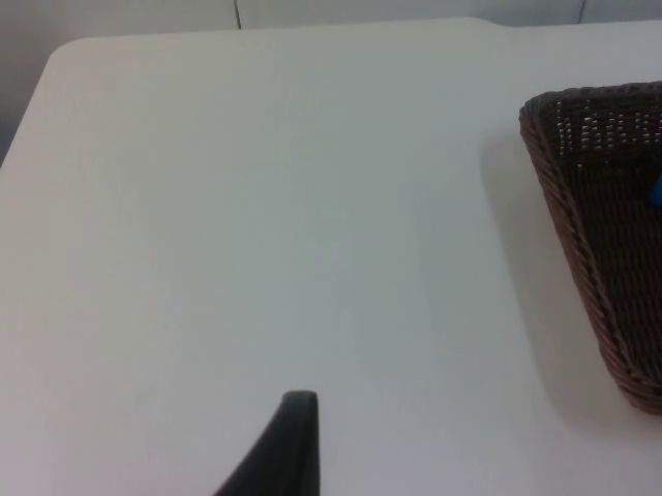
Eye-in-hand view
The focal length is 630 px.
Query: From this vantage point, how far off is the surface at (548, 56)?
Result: 69.1 centimeters
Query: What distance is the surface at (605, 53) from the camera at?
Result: 69.1 centimeters
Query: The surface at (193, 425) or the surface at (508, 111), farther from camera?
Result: the surface at (508, 111)
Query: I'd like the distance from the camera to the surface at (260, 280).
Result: 50.2 centimeters
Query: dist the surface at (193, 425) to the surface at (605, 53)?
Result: 57.5 centimeters
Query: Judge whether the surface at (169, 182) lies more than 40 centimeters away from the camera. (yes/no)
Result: yes
